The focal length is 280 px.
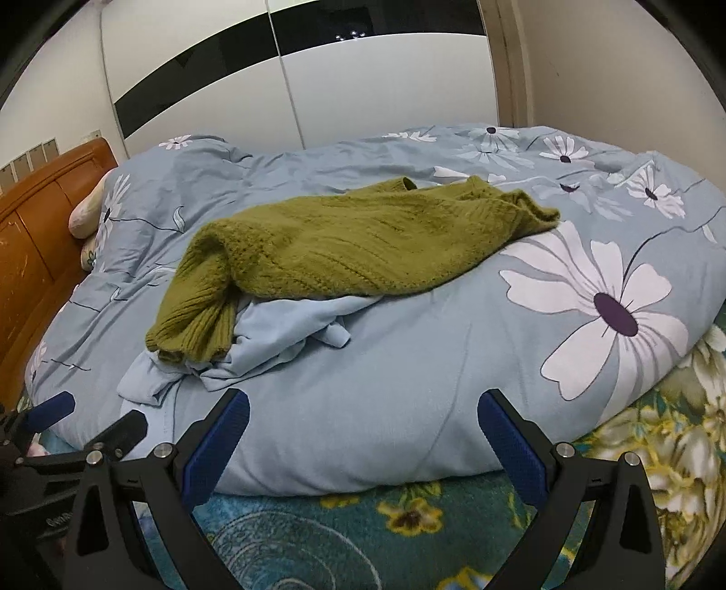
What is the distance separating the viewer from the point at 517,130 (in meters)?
0.577

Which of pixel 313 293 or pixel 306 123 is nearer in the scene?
pixel 313 293

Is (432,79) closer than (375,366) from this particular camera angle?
No

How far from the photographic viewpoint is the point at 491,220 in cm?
23.0

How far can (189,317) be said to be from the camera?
201 mm

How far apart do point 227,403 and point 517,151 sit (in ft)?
2.623

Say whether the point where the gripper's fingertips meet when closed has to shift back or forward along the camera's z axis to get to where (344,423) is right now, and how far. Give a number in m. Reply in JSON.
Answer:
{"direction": "forward", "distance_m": 0.029}

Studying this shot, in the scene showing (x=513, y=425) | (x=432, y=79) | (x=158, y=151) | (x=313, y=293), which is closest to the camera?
(x=513, y=425)

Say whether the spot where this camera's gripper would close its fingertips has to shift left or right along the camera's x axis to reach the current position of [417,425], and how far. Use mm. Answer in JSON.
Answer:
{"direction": "right", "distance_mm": 31}

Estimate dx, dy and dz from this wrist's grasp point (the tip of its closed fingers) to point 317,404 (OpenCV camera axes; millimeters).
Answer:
(-30, 23, 41)

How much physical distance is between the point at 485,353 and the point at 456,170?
1.423 ft

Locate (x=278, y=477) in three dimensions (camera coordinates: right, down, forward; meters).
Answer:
(-0.055, 0.109, 0.153)

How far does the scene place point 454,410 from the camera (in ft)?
0.495

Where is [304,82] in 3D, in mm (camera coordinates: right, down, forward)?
(-272, -1080, 958)

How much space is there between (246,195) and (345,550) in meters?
0.736

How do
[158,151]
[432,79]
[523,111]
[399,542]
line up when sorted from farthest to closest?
[523,111] > [432,79] > [158,151] > [399,542]

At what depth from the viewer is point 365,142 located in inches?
33.24

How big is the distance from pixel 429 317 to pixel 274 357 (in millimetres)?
121

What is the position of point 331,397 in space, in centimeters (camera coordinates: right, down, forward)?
(-2.0, 5.5, 17.2)

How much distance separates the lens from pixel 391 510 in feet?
0.492

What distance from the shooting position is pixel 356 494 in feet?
0.538

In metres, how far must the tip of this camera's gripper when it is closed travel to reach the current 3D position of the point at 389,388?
0.042

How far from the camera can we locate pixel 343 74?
94.5 cm

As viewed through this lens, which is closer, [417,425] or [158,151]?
[417,425]

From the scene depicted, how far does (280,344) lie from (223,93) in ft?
4.813

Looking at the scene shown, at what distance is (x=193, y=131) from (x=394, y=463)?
163.1cm

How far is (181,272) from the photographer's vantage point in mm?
221
